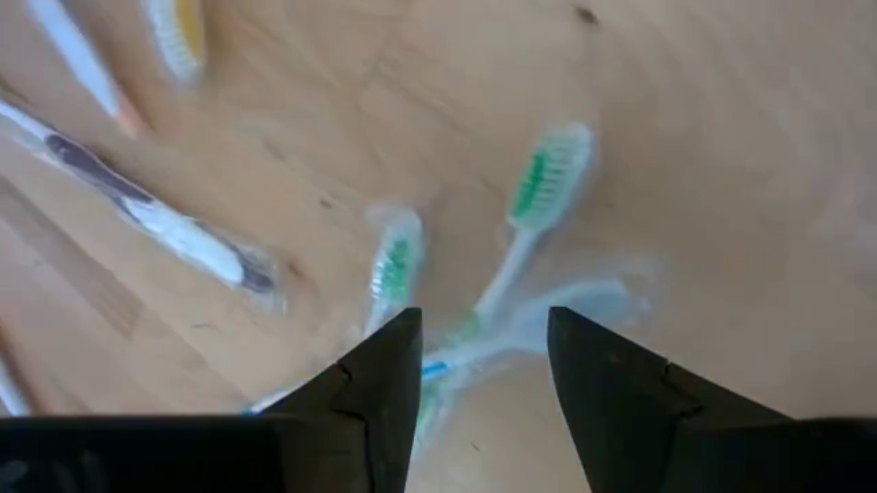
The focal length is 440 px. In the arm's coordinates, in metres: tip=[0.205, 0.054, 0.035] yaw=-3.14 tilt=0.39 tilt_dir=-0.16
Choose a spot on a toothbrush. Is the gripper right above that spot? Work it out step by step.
Toothbrush: at (187, 60)
Spot straight below the gripper: (516, 276)
Gap right in the picture ≈ -0.115 m
Gap up in the picture ≈ 0.067 m
Picture right, in the arm's axes = (cos(yaw), sin(yaw)) = (cos(-3.14), sin(-3.14)) = (-1.000, -0.002)
Picture up, in the arm's axes = (-sin(yaw), cos(yaw)) = (0.002, -1.000)
Move = gap right · picture right + gap up · picture up = -0.115 · (-1.000, -0.002) + 0.067 · (0.002, -1.000) = (0.115, -0.067) m
New position = tip + move = (0.205, 0.054) + (0.115, -0.067) = (0.320, -0.013) m
Distance to move = √(0.115² + (-0.067)²) = 0.133 m
Lined up (within 0.02 m)? 0.133 ≥ 0.02, so no
